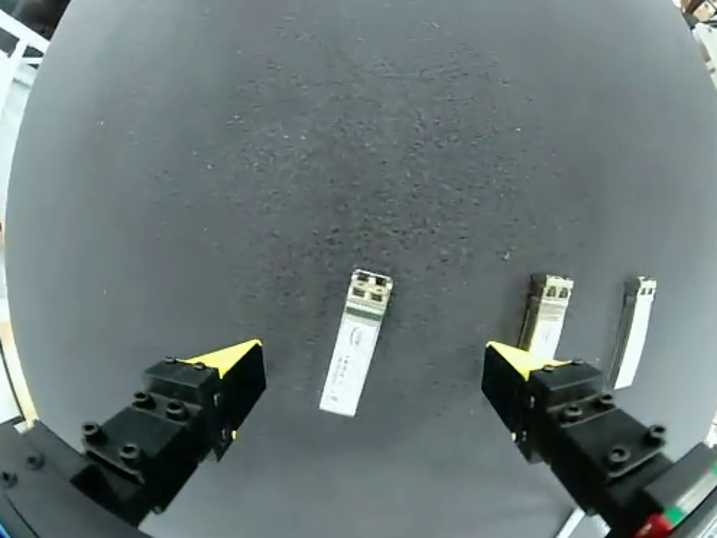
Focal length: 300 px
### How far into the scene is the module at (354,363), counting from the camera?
About 10.2 centimetres.

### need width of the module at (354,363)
About 1.4 centimetres.

